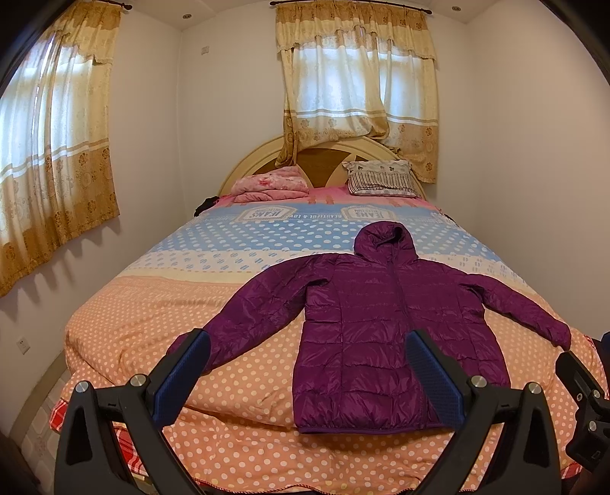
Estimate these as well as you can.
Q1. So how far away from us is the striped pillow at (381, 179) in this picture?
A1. The depth is 174.1 centimetres.

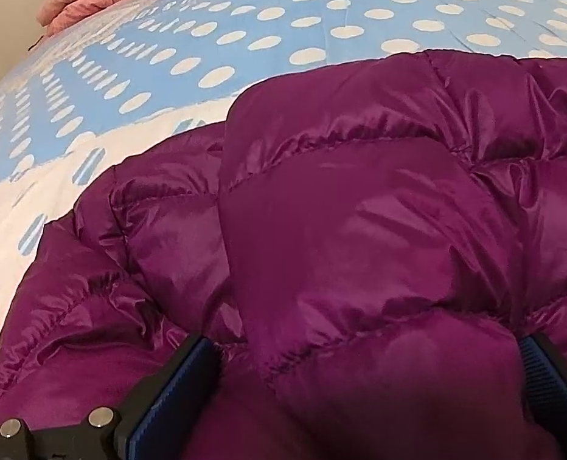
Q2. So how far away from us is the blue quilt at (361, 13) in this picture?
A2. The depth is 30.8 centimetres.

